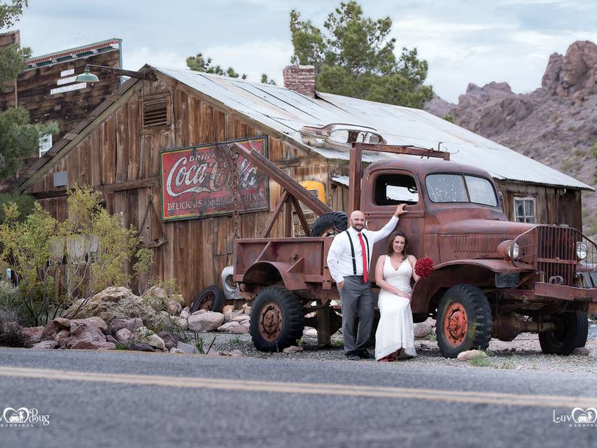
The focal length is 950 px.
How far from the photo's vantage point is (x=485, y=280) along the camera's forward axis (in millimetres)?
12658

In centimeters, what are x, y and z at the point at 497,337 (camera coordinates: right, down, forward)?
(268, 153, 1275)

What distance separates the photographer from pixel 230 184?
2355 cm

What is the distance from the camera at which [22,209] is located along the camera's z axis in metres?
26.8

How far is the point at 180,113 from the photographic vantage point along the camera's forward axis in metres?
24.9

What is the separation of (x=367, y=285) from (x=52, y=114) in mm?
32205

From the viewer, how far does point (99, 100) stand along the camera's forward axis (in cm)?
4055

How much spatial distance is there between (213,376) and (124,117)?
20094 millimetres

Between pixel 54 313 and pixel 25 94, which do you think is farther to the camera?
pixel 25 94

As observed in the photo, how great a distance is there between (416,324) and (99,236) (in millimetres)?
6070

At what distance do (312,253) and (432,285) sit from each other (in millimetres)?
2034

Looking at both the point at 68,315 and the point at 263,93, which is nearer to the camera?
the point at 68,315

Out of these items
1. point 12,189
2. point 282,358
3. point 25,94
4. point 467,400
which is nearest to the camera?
point 467,400

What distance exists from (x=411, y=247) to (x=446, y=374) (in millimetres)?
5330

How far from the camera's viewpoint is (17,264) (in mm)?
17764

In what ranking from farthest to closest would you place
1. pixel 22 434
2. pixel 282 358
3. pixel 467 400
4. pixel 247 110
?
1. pixel 247 110
2. pixel 282 358
3. pixel 467 400
4. pixel 22 434

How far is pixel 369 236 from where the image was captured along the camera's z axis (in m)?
12.5

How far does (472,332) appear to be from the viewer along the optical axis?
1168 centimetres

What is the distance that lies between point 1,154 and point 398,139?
1063 cm

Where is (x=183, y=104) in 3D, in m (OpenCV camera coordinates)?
(-3.03, -3.13, 24.87)

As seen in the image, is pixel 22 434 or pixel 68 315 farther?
pixel 68 315

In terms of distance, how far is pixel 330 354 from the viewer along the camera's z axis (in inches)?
525

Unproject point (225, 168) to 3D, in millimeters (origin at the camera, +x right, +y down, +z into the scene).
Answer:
(-1836, -1391, 23692)
